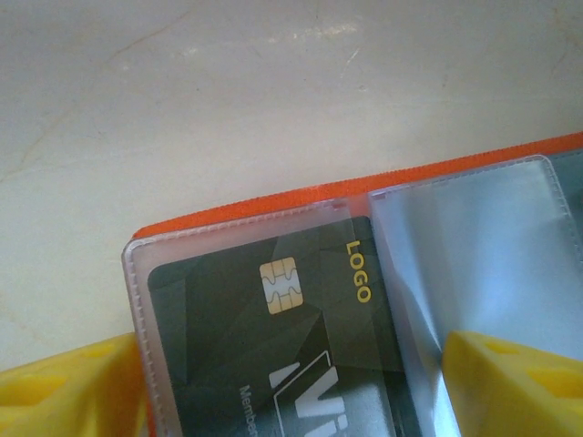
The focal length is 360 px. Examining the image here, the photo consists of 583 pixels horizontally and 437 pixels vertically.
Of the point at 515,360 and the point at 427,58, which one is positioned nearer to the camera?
the point at 515,360

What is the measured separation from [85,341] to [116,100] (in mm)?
67

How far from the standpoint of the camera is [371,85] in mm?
102

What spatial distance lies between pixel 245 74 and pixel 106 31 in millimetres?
41

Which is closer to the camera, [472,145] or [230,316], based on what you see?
[230,316]

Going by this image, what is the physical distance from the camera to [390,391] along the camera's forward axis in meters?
0.088

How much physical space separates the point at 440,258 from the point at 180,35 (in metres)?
0.094

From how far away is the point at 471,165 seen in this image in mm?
101

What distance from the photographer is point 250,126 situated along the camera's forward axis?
10.1cm

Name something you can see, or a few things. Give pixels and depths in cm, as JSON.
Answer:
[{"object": "dark card", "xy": [274, 338], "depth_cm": 8.3}]

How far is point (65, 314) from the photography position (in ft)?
0.321

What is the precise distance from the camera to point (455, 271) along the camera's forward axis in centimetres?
9.5

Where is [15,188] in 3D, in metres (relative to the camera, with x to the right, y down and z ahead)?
(-0.076, -0.008, 0.097)

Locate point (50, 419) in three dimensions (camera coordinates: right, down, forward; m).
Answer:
(-0.039, 0.033, 0.057)

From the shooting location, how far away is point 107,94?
0.324 feet

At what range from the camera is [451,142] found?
0.339 feet

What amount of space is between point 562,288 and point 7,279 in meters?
0.154

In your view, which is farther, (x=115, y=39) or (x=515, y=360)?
(x=115, y=39)
